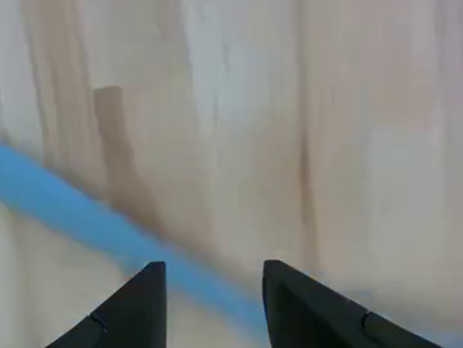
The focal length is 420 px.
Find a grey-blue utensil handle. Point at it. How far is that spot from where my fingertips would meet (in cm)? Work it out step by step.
Where the fingertips would meet: pixel (223, 281), depth: about 10.9 cm
Grey-blue utensil handle: pixel (52, 208), depth: about 18.5 cm
Forward = object depth - fingertip depth = 18.5 - 10.9 = 7.6 cm
Right of the fingertips: about -6.9 cm
Down from the fingertips: about -1.9 cm
Straight-line distance = sqrt(forward^2 + right^2 + down^2) = sqrt(7.6^2 + (-6.9)^2 + (-1.9)^2) = 10.4 cm
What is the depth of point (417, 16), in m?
0.147
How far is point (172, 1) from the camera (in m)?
0.165
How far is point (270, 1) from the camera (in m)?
0.157
